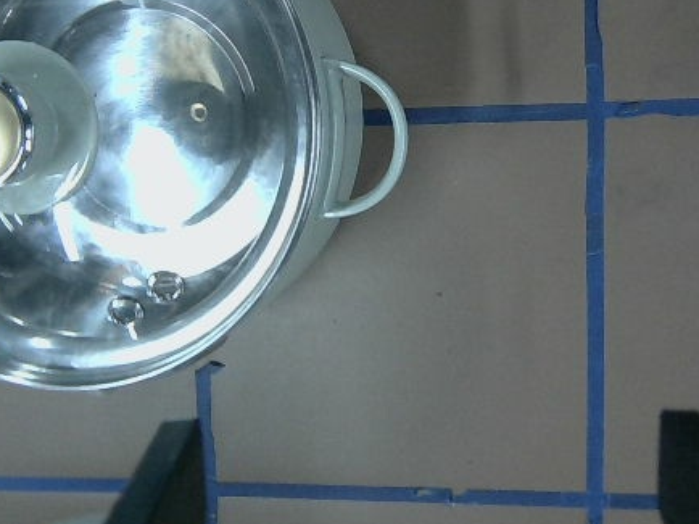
gripper tip distance to the pot handle: 7 inches
